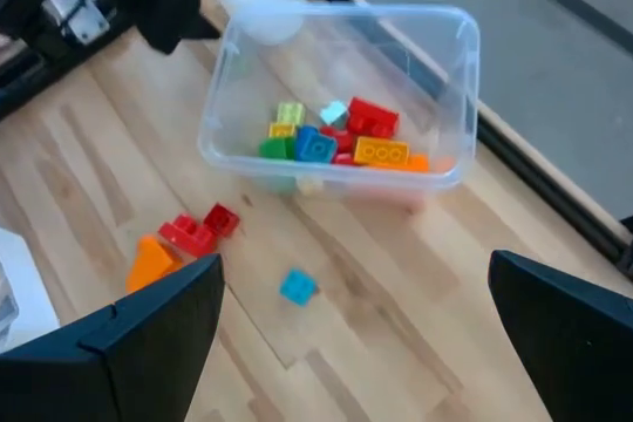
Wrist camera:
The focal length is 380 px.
Suppose I rotate this shot 90° clockwise to make it portrait. Will the small blue block near column 299, row 285 sit higher or lower in the frame than the orange block near column 156, row 263?
Answer: Lower
Which way would a fan aimed from the small blue block near column 299, row 285 at the orange block near column 156, row 263 push the air, right or left as seen by the camera?
Answer: Left
